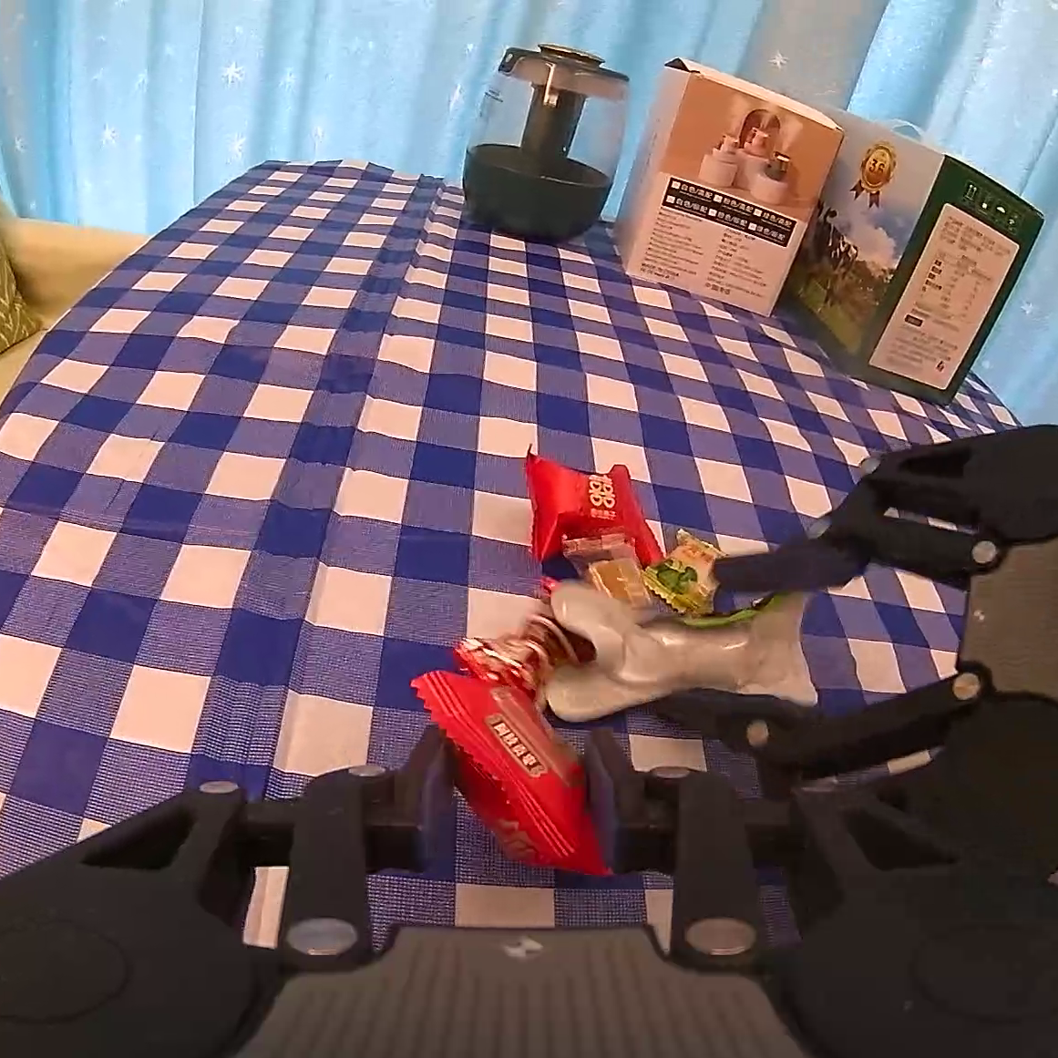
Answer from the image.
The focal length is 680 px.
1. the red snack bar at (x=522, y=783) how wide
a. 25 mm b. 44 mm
a.
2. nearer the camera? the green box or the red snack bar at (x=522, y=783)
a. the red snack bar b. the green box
a.
